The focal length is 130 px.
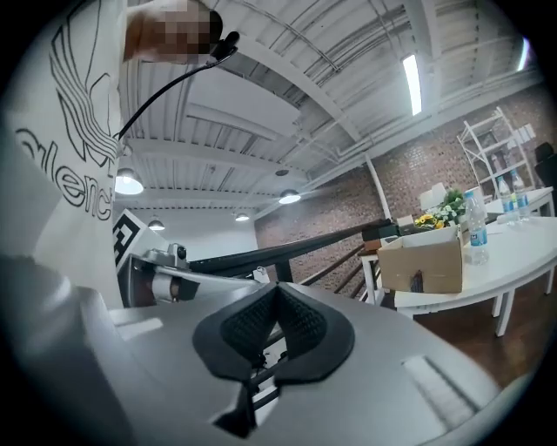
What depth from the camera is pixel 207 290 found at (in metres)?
0.12

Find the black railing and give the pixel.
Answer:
[332,237]

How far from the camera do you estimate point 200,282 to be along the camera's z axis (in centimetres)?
12.4
